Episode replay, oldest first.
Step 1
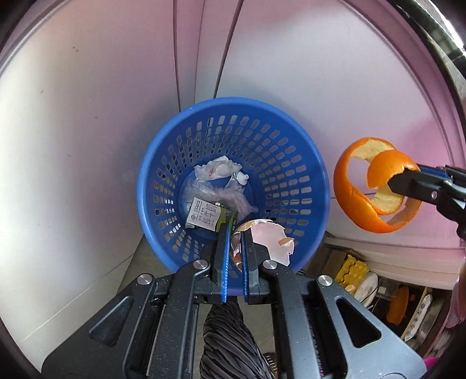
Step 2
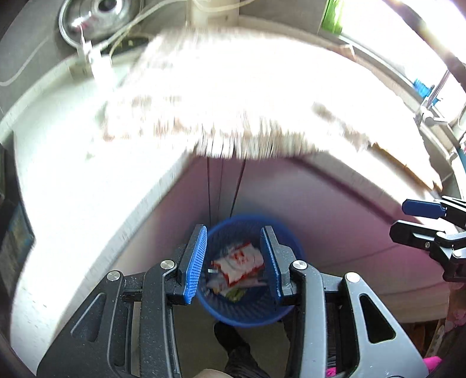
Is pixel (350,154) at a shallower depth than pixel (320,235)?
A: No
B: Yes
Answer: B
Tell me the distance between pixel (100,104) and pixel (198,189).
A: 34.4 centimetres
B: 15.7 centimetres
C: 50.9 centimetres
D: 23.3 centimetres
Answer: D
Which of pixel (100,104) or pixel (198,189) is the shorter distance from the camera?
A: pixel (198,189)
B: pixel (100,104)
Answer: B
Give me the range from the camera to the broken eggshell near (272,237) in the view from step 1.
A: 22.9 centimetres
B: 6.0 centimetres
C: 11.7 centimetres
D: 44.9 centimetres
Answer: C
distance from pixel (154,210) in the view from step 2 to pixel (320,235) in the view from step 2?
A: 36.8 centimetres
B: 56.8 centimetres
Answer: A
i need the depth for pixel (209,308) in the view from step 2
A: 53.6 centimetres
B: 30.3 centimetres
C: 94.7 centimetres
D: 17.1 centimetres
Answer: B
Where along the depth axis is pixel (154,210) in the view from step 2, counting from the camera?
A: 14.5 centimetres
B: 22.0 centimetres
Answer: B
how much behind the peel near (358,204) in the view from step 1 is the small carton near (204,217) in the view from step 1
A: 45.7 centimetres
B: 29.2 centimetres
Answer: B
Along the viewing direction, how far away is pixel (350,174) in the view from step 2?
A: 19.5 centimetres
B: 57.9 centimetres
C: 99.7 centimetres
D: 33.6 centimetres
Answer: A
